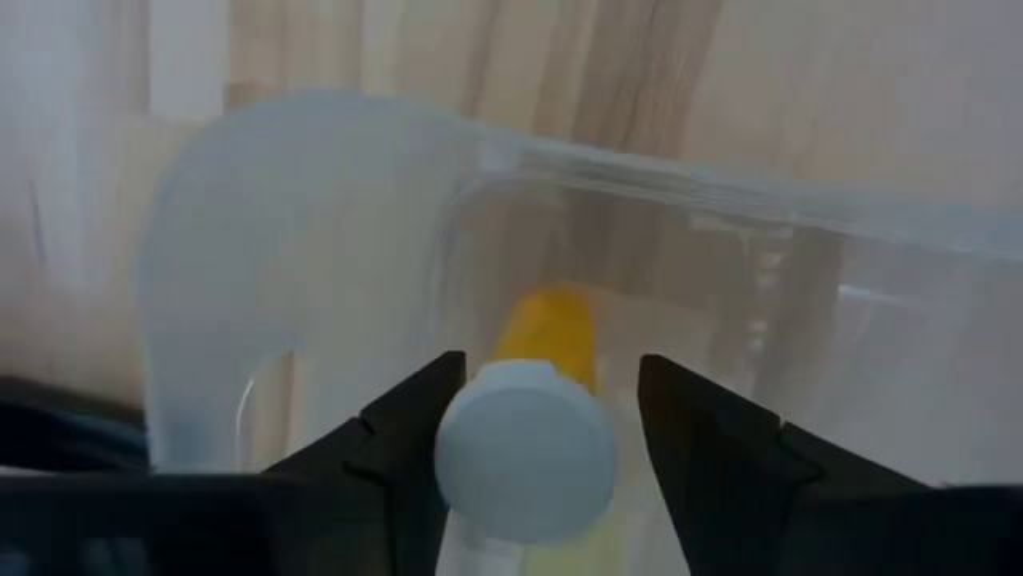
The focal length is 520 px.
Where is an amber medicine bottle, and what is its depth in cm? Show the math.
Position in the image: (531, 440)
Opposite edges: (437, 434), (599, 406)
Apparent size = √((599 - 437)² + (434 - 406)²) = 164 px
Physical size ≈ 2.2 cm
Depth = focal length × physical size / apparent size = 520 × 2.2 / 164 = 7.0 cm
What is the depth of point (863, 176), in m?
0.117
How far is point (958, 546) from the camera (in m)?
0.040
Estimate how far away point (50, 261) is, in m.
0.151
